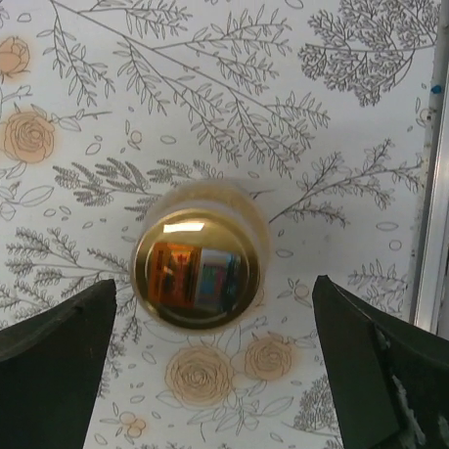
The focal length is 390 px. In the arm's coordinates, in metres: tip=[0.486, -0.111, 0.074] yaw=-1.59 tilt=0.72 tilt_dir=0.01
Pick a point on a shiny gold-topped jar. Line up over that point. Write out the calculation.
Shiny gold-topped jar: pixel (197, 266)
Where the gripper would land: (214, 288)
Offset right in the image: about -0.003 m
Offset up in the image: about 0.017 m
Image right, in the arm's axes = (cos(yaw), sin(yaw)) = (cos(-1.59), sin(-1.59)) = (-0.019, -1.000)
Image up, in the arm's axes = (-sin(yaw), cos(yaw)) = (1.000, -0.019)
Move = offset right * image right + offset up * image up = -0.003 * (-0.019, -1.000) + 0.017 * (1.000, -0.019) = (0.017, 0.003) m
Target = tip + move = (0.486, -0.111) + (0.017, 0.003) = (0.503, -0.108) m
Distance to move = sqrt(0.017^2 + 0.003^2) = 0.017 m
Already lined up (within 0.02 m)? 0.017 < 0.02, so yes
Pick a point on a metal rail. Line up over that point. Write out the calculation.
Metal rail: pixel (438, 147)
Where the gripper would land: (214, 288)
Offset right in the image: about 0.114 m
Offset up in the image: about 0.058 m
Image right, in the arm's axes = (cos(yaw), sin(yaw)) = (cos(-1.59), sin(-1.59)) = (-0.019, -1.000)
Image up, in the arm's axes = (-sin(yaw), cos(yaw)) = (1.000, -0.019)
Move = offset right * image right + offset up * image up = 0.114 * (-0.019, -1.000) + 0.058 * (1.000, -0.019) = (0.056, -0.115) m
Target = tip + move = (0.486, -0.111) + (0.056, -0.115) = (0.542, -0.226) m
Distance to move = sqrt(0.056^2 + (-0.115)^2) = 0.128 m
Already lined up (within 0.02 m)? 0.128 >= 0.02, so no
